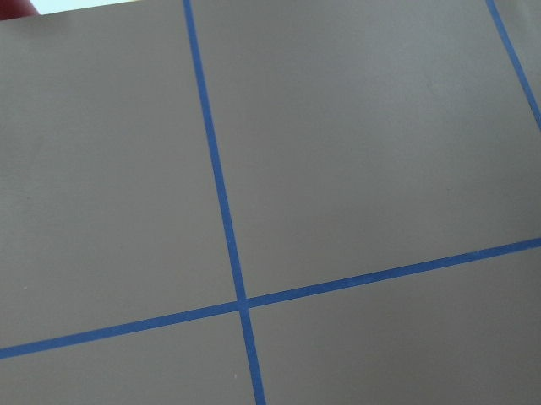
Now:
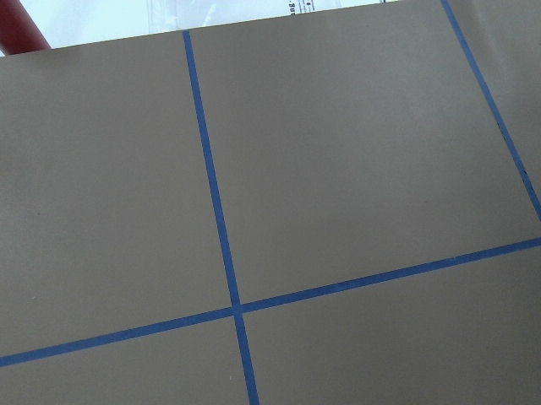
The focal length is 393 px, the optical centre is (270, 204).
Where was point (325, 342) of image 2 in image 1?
[337, 340]
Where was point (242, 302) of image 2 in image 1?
[248, 296]
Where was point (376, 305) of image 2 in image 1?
[392, 301]
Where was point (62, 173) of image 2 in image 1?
[54, 153]
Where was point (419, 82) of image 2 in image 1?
[445, 56]
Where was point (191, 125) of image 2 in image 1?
[193, 101]
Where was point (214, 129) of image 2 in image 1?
[218, 106]
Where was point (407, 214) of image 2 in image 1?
[427, 203]
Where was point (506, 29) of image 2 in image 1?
out of view
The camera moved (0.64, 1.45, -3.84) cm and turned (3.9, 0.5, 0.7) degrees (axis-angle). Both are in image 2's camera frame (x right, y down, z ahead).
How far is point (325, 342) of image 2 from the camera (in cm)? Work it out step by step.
Same point in image 1: (337, 340)
Lens distortion: small
With the camera's turn undone = (337, 340) rotated by (-3.9, -0.5, -0.7) degrees = (337, 370)
Shift in y = 370 - 342 = 28 px
Pixels from centre = 370 - 204 = 166 px
Depth = (focal length * move down - pixels from centre * move ahead) / shift = (393 * 1.45 - 166 * (-3.84)) / 28 = (569.85 - (-637.44)) / 28 = 1207.29 / 28 = 43.1 cm
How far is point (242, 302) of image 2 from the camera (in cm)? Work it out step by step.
Same point in image 1: (248, 296)
Lens distortion: small
With the camera's turn undone = (248, 296) rotated by (-3.9, -0.5, -0.7) degrees = (245, 325)
Shift in y = 325 - 302 = 23 px
Pixels from centre = 325 - 204 = 121 px
Depth = (focal length * move down - pixels from centre * move ahead) / shift = (393 * 1.45 - 121 * (-3.84)) / 23 = (569.85 - (-464.64)) / 23 = 1034.49 / 23 = 45.0 cm
